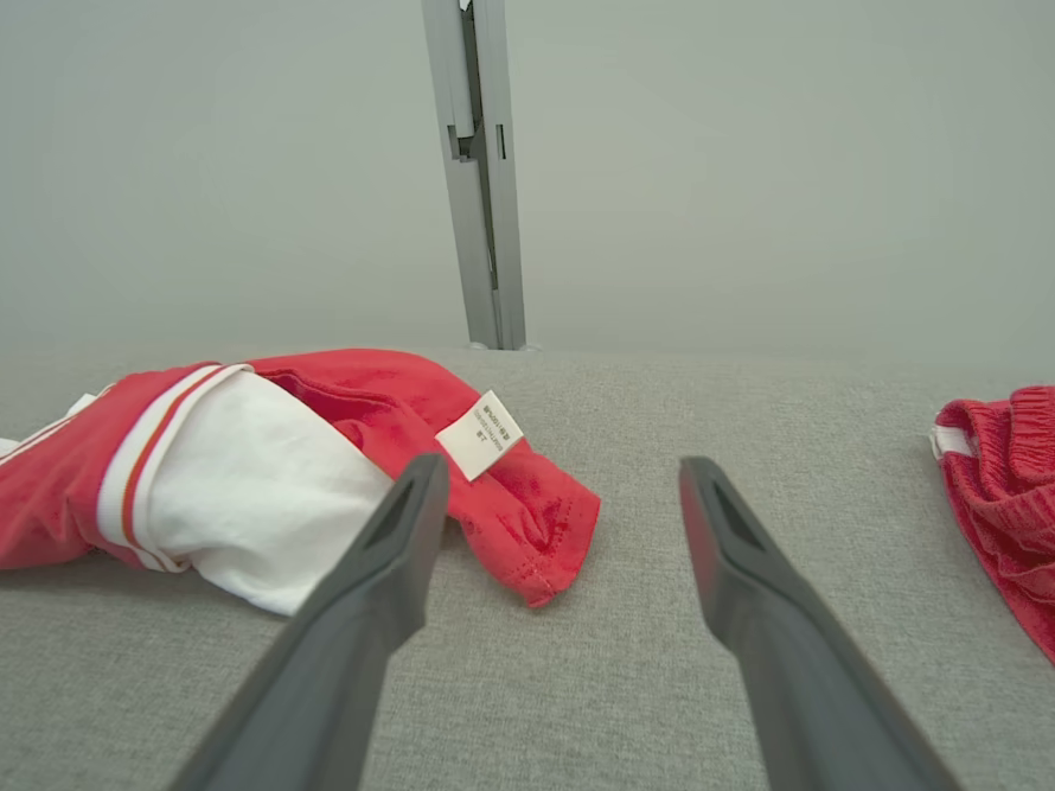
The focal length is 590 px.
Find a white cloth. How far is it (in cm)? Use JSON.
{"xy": [266, 493], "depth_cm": 23.5}
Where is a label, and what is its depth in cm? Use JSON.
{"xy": [477, 440], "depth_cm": 24.3}
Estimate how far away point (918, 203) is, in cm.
61.9
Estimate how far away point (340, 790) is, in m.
0.06
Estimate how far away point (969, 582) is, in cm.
23.5
